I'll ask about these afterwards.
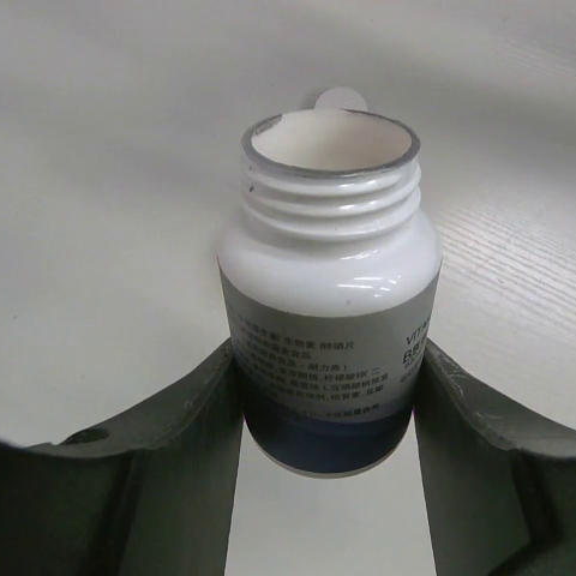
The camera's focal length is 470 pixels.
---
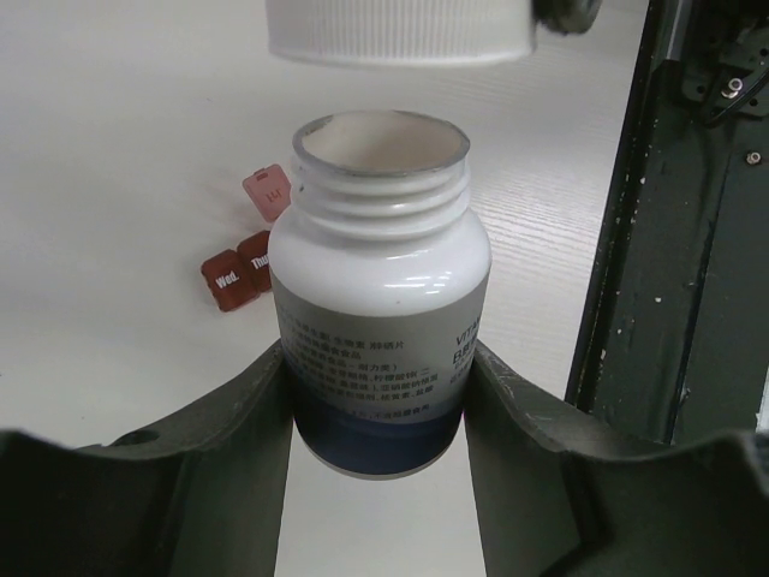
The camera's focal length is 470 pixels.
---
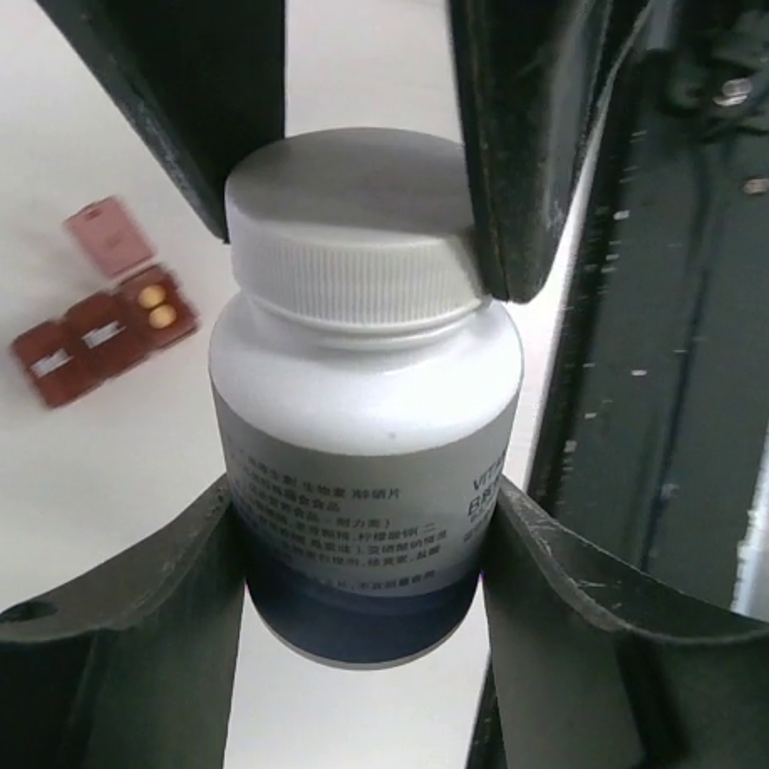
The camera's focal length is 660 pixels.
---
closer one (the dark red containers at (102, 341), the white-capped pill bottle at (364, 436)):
white-capped pill bottle
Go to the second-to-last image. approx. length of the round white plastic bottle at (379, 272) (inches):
3.6
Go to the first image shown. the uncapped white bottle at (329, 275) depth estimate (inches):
3.7
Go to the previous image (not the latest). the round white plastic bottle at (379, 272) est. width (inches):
1.8
